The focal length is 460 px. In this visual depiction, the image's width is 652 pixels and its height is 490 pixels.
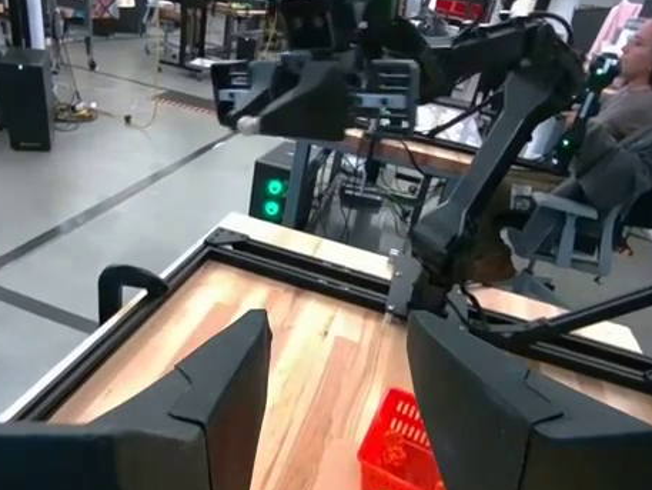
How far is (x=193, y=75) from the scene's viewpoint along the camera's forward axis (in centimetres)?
608.0

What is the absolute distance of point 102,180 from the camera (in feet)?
9.936

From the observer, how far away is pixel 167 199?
9.668ft

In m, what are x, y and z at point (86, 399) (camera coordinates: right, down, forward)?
(-0.260, 0.167, 0.482)

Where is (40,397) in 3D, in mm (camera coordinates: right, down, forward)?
(-296, 158, 457)

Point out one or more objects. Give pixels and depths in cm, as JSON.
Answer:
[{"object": "pink basket", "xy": [404, 449], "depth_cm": 50.3}, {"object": "seated person", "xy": [642, 115], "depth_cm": 160.4}]

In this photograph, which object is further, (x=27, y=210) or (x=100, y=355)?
(x=27, y=210)

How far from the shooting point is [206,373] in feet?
0.231

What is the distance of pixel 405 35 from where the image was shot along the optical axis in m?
0.431

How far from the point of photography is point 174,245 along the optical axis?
2.477 meters

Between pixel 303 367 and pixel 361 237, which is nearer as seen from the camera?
pixel 303 367

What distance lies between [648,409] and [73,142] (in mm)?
3888

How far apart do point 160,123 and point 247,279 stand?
3991mm

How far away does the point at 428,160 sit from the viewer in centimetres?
168.5

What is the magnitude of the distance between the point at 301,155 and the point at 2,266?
4.804 ft

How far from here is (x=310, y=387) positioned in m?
0.567

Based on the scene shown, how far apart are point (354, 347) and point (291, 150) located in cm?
200.7

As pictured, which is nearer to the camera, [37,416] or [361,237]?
[37,416]
